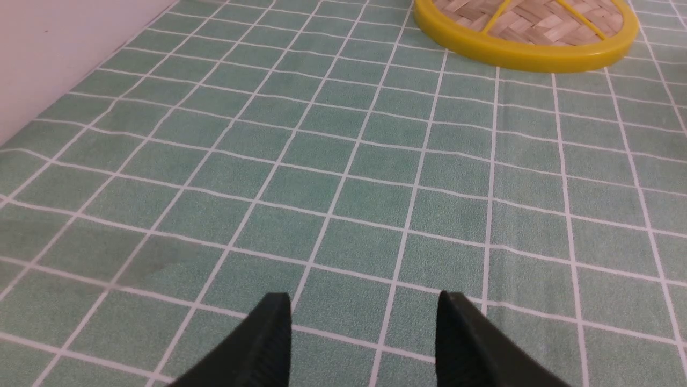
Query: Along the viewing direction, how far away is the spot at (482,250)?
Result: Approximately 11.3 inches.
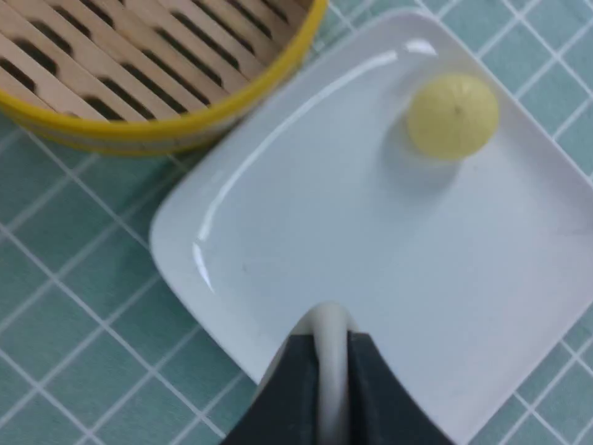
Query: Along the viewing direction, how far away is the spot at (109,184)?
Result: Approximately 13.1 inches.
